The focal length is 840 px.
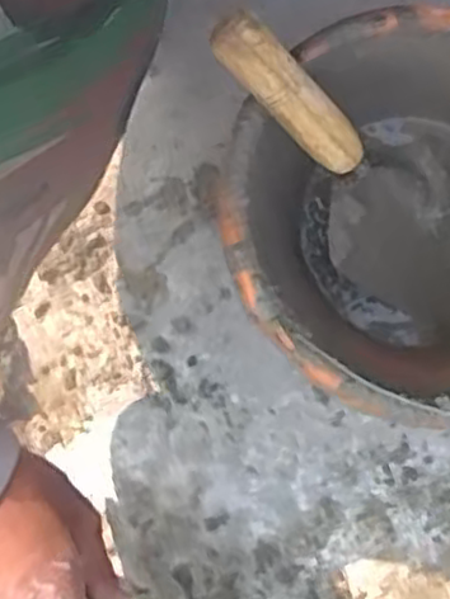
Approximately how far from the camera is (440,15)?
0.504 m

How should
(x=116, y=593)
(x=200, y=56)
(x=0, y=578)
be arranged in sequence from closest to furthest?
(x=0, y=578) → (x=116, y=593) → (x=200, y=56)

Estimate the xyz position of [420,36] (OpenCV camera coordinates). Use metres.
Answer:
(0.124, -0.168, 0.517)

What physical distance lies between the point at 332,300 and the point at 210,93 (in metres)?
0.204

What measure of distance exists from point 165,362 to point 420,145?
264 mm

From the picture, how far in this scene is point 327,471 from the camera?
0.672 meters

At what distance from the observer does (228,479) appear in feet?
2.238

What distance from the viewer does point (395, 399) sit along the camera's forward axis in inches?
19.43

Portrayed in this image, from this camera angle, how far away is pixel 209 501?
682 millimetres

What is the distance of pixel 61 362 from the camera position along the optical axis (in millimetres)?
700

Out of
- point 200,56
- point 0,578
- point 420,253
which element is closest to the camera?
point 0,578

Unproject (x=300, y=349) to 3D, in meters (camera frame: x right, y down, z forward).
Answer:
(0.045, 0.029, 0.502)

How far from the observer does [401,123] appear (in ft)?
2.061

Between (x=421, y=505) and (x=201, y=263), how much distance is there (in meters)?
0.254

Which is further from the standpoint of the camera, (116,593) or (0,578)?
(116,593)

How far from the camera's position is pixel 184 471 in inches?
26.95

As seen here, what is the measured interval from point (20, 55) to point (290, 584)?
454 millimetres

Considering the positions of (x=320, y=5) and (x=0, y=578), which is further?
(x=320, y=5)

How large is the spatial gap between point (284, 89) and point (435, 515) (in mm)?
359

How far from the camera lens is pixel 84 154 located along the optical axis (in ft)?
1.425

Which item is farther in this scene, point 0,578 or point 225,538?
point 225,538

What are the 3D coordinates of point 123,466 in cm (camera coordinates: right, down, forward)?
(-7.9, 13.0, 68.9)

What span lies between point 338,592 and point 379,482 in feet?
0.283
